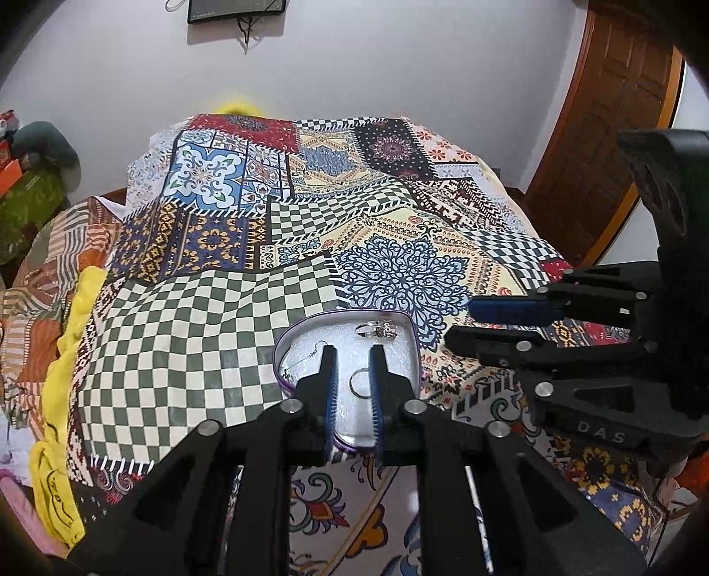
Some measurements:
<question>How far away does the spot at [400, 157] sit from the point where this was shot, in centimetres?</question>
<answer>56.6 cm</answer>
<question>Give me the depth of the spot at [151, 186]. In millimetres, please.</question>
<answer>319 mm</answer>
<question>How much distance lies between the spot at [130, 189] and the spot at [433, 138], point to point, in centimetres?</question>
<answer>66.9 cm</answer>
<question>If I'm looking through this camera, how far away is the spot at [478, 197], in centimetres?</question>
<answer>51.5 cm</answer>
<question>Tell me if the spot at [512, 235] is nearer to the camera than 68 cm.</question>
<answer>yes</answer>
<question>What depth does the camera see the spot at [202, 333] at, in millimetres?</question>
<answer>196 mm</answer>
